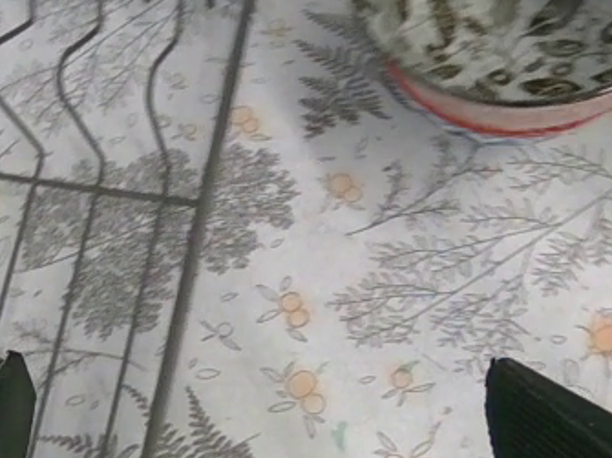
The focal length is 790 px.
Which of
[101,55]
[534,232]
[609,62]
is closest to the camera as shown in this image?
[609,62]

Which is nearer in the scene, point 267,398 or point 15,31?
point 267,398

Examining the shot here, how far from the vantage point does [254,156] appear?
1.229 ft

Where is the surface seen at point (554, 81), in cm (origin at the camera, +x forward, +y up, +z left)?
(34.2, 6.2, -10.5)

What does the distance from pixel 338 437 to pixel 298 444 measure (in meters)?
0.017

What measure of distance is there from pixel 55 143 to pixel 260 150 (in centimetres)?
10.1

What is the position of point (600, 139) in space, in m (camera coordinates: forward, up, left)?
(0.372, 0.041, -0.135)

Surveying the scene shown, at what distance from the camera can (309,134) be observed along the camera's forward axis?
37.8cm

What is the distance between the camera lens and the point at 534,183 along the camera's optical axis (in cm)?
36.6

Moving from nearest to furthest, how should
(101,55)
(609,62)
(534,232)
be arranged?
(609,62) < (534,232) < (101,55)

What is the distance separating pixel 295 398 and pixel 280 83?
153 mm

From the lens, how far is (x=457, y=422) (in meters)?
0.331

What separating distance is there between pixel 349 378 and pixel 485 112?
124 mm

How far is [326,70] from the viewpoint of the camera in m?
0.389

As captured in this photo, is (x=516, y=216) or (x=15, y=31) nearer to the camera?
(x=516, y=216)

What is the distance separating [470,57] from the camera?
14.00 inches

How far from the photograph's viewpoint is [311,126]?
14.92 inches

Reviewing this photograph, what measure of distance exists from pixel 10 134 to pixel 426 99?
0.673 feet

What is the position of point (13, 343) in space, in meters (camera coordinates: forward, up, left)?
(0.348, -0.052, 0.133)

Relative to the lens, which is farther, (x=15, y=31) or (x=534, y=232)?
(x=15, y=31)

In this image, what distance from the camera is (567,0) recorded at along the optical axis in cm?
34.7

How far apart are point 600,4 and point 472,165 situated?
85mm

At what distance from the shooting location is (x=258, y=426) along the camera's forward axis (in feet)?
1.092
